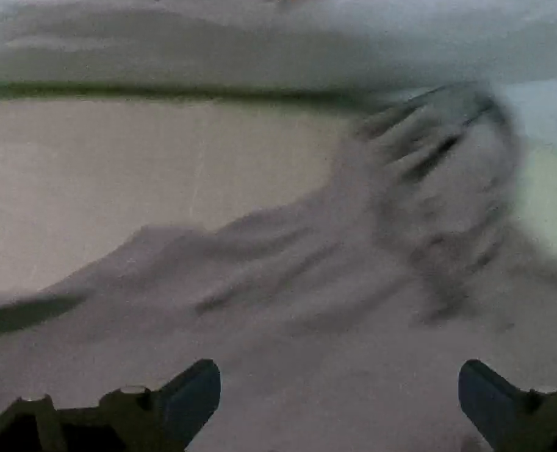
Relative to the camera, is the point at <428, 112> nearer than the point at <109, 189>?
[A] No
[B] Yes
[A] No
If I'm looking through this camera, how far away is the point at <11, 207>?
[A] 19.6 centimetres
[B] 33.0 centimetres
[B] 33.0 centimetres
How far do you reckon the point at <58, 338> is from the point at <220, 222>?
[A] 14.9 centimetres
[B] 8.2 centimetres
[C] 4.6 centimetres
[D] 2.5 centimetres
[A] 14.9 centimetres
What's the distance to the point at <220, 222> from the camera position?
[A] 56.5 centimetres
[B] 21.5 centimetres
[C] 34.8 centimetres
[C] 34.8 centimetres
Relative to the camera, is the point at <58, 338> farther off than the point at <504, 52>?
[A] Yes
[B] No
[B] No
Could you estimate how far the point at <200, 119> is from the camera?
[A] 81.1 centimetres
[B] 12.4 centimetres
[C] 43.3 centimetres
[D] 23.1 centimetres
[C] 43.3 centimetres
